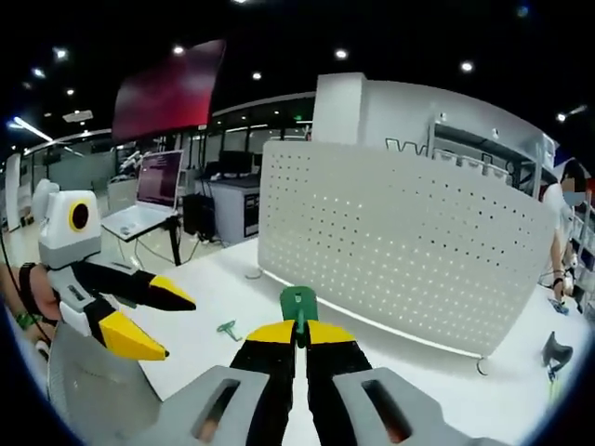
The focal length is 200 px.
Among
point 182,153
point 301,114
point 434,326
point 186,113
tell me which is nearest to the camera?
point 434,326

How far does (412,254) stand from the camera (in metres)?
0.324

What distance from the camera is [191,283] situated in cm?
46.1

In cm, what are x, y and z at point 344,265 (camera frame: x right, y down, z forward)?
(9.5, 7.6, 41.4)

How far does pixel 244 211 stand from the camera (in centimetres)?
221.7

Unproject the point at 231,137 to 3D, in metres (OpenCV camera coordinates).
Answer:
(-1.752, -2.352, 4.340)

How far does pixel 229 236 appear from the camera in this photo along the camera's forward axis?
2.418 m

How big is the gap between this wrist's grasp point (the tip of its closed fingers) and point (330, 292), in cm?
34.1

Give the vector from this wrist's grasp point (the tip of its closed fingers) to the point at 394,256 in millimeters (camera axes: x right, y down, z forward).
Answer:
(170, -4, 218)

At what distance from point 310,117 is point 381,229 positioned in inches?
141.75

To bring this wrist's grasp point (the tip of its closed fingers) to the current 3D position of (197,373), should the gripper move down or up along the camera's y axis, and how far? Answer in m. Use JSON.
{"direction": "down", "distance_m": 0.188}

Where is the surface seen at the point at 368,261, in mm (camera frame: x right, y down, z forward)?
(138, 64, 380)

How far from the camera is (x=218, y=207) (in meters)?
2.410

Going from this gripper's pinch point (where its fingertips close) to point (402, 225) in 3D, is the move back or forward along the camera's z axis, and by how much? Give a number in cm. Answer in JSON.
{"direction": "forward", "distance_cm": 19.8}

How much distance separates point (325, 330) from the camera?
0.092m

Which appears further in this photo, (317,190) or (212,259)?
(212,259)

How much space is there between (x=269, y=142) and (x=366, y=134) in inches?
100.03

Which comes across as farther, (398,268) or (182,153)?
(182,153)

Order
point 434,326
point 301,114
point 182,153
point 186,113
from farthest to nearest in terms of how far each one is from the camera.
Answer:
point 301,114 > point 182,153 > point 186,113 > point 434,326

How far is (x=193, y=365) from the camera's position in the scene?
0.245 m

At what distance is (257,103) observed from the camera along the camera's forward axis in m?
3.696

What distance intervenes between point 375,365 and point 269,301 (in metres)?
0.286

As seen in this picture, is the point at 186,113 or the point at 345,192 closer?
the point at 345,192

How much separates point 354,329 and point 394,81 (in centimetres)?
317.0

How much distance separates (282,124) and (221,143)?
6.461 feet

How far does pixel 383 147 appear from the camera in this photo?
2.397 meters

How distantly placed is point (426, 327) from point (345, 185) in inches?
14.04
